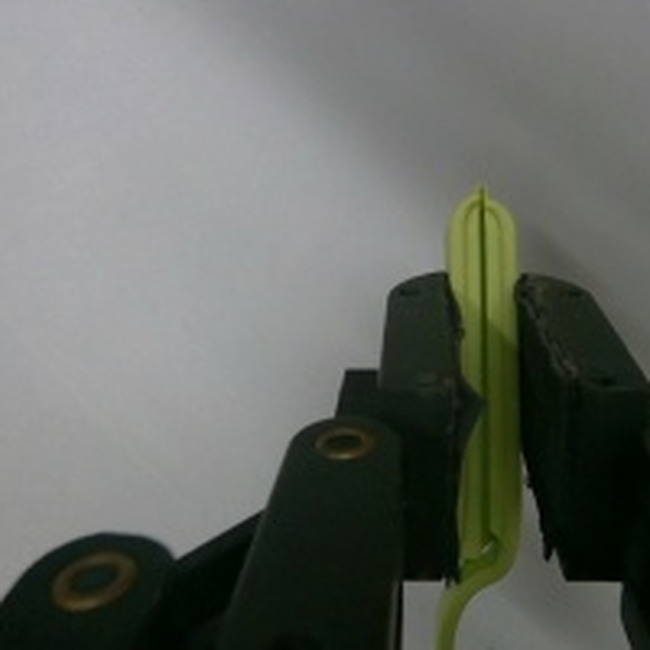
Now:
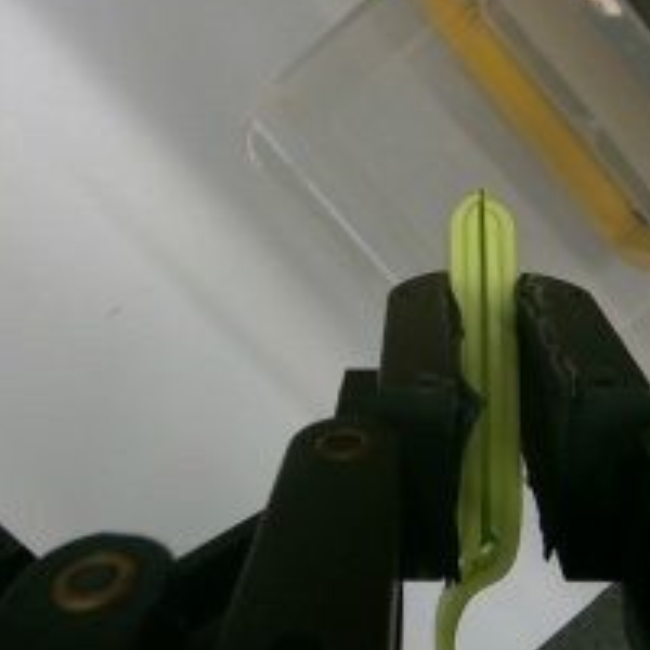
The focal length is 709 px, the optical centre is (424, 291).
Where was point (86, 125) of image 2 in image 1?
[313, 221]
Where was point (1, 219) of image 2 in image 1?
[101, 463]
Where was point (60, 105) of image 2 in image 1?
[254, 183]
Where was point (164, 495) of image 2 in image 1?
out of view
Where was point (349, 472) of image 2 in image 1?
on the gripper
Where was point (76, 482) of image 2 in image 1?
out of view
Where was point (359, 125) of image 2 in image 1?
out of view
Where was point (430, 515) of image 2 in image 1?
on the gripper
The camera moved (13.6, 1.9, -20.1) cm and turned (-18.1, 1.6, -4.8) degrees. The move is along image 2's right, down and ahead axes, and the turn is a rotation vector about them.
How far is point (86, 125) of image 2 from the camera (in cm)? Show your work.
Same point in image 1: (313, 221)
Lens distortion: small
Without the rotation = (313, 221) rotated by (18.1, -1.6, 4.8) degrees = (298, -33)
Parallax in x = 298 − 86 = 212 px
Pixels from centre = 298 − 424 = -126 px
Depth = (focal length × move right − pixels from centre × move ahead) ÷ parallax = (709 × 13.6 − (-126) × (-20.1)) ÷ 212 = (9642.4 − 2532.6) ÷ 212 = 7109.8 ÷ 212 = 33.5 cm
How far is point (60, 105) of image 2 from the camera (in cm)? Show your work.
Same point in image 1: (254, 183)
Lens distortion: small
Without the rotation = (254, 183) rotated by (18.1, -1.6, 4.8) degrees = (234, -85)
Parallax in y = -85 − 105 = -190 px
Pixels from centre = -85 − 291 = -376 px
Depth = (focal length × move down − pixels from centre × move ahead) ÷ parallax = (709 × 1.9 − (-376) × (-20.1)) ÷ (-190) = (1347.1 − 7557.6) ÷ (-190) = -6210.5 ÷ (-190) = 32.7 cm
